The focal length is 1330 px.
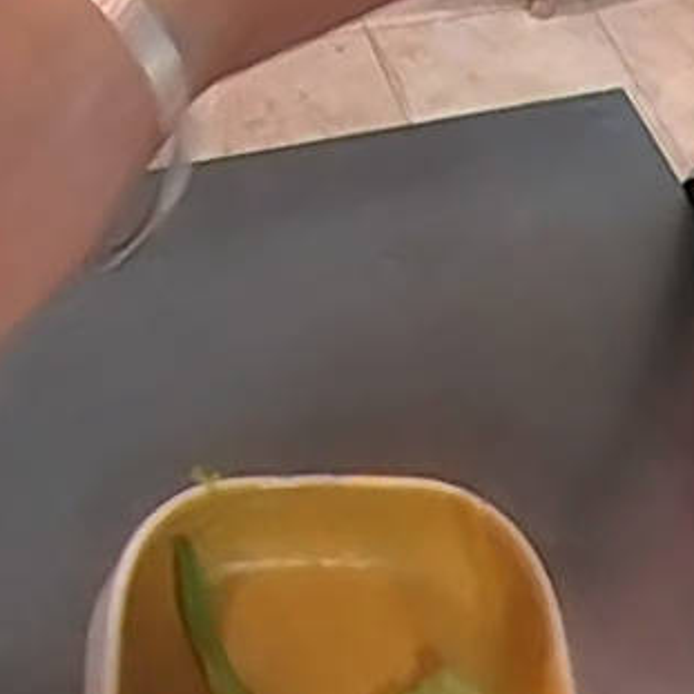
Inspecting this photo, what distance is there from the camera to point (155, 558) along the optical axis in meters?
0.36

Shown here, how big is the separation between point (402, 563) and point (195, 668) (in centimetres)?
6.3

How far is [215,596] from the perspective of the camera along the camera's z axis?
0.37m

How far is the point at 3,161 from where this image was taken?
0.617ft

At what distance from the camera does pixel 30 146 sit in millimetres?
191

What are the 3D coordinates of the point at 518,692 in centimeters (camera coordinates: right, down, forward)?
(4.3, 8.8, 36.6)

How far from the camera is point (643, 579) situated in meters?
0.45

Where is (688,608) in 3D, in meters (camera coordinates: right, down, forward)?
(0.104, 0.079, 0.440)

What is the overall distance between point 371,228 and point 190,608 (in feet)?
0.58

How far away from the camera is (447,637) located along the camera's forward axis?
0.38 meters

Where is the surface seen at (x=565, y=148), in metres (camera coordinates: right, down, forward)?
(0.082, -0.075, 0.509)

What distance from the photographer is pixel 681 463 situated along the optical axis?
0.46m

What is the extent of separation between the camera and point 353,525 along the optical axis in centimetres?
37.6

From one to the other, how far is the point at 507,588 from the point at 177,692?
0.09 m

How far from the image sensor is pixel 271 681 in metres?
0.37
